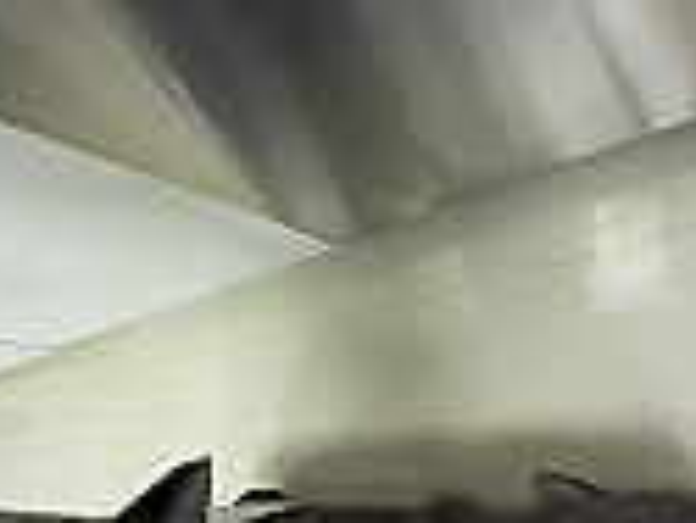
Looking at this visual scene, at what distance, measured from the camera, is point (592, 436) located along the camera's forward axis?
2.304ft

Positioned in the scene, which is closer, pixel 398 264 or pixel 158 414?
pixel 398 264

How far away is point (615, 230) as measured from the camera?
2.418ft

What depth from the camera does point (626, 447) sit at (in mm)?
678

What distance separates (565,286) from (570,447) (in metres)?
0.22

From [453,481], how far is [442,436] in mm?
65

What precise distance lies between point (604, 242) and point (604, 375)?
186 mm

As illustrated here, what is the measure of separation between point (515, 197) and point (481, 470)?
42.1 cm

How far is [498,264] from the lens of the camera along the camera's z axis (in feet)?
2.67

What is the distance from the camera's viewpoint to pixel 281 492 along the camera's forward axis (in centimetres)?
94.3

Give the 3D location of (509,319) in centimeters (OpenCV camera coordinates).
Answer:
(24.3, 8.9, 78.8)

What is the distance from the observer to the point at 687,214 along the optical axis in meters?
0.70

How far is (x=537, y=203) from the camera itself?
2.618 ft

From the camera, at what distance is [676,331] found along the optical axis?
0.68 m

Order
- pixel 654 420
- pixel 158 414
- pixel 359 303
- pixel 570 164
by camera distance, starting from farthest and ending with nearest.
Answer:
pixel 158 414 → pixel 359 303 → pixel 570 164 → pixel 654 420

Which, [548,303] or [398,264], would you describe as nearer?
[548,303]

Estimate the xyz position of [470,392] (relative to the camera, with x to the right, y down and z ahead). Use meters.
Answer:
(0.188, 0.203, 0.797)

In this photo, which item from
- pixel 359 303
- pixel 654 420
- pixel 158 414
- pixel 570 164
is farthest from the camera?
pixel 158 414

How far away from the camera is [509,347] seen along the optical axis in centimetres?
78.0

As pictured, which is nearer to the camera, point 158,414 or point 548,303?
point 548,303

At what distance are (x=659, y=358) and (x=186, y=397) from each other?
0.93 meters

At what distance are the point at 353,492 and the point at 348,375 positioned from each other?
0.20 meters

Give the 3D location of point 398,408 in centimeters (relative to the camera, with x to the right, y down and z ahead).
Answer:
(8.2, 24.8, 85.2)
